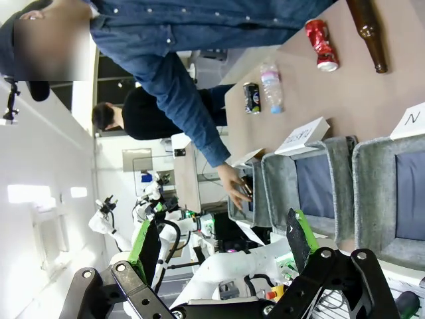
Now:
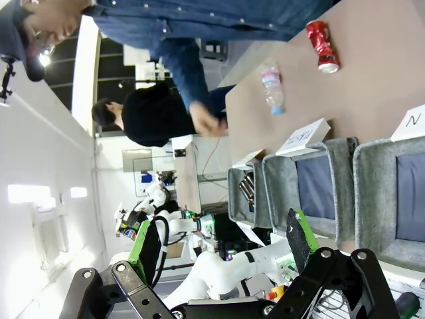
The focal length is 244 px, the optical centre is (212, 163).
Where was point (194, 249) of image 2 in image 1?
[194, 249]
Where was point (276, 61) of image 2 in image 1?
[275, 60]
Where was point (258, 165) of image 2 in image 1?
[257, 164]
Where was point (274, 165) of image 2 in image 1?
[273, 164]
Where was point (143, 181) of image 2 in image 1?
[143, 180]
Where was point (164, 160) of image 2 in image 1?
[164, 160]
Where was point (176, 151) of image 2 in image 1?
[176, 150]
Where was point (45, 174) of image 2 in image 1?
[45, 174]
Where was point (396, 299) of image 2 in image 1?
[396, 298]
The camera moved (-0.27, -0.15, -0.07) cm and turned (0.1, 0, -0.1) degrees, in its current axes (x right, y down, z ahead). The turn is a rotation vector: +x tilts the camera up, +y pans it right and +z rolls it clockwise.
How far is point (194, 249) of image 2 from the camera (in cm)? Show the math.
In image 1: (194, 249)
Lens distortion: small
Without the rotation = (194, 249) rotated by (-0.1, 0, 0.1) degrees = (194, 249)
Parallax in x = 194 - 194 = 0 px, too small to triangulate
Depth by eye: about 211.8 cm
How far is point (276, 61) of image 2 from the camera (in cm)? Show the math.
In image 1: (275, 60)
Lens distortion: too large to triangulate
Depth by eye: about 72.9 cm
